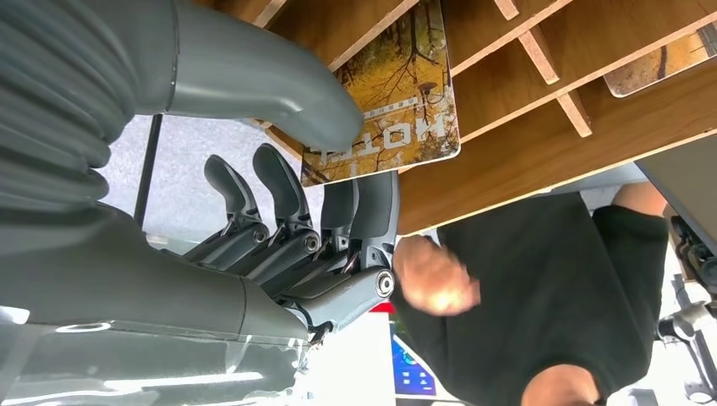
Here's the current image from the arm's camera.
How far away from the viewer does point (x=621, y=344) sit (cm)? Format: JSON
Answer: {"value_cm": 49.1}
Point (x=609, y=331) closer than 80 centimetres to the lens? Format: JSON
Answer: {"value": true}
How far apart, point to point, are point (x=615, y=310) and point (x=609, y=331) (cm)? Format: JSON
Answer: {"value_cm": 3.1}
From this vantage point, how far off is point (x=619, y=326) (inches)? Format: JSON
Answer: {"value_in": 19.5}
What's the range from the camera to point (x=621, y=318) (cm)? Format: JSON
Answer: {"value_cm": 49.6}
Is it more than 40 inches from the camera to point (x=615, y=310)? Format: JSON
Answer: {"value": false}
